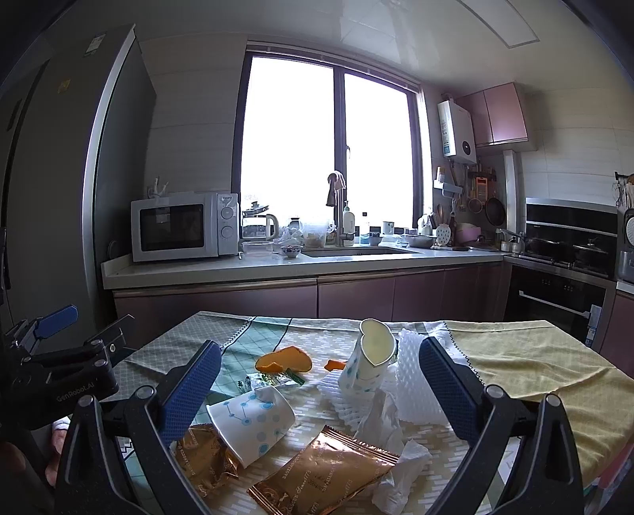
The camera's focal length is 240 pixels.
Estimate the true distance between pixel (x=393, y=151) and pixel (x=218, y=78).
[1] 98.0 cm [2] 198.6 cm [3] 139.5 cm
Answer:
[3] 139.5 cm
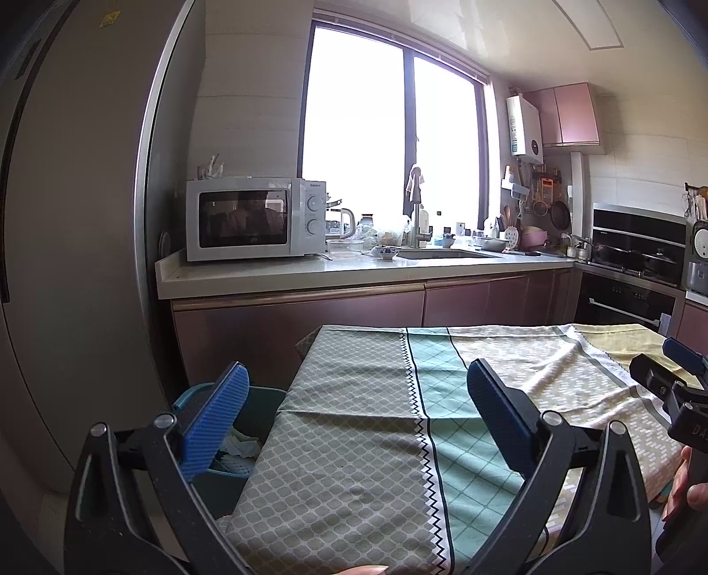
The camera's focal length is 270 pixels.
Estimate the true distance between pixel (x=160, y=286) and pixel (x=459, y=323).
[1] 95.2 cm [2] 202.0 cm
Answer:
[1] 95.2 cm
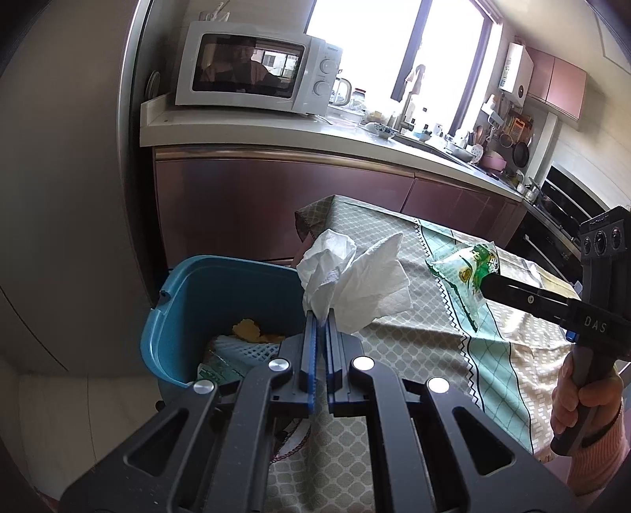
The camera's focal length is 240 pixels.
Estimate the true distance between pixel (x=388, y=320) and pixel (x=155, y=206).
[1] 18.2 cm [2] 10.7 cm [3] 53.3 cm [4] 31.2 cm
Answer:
[3] 53.3 cm
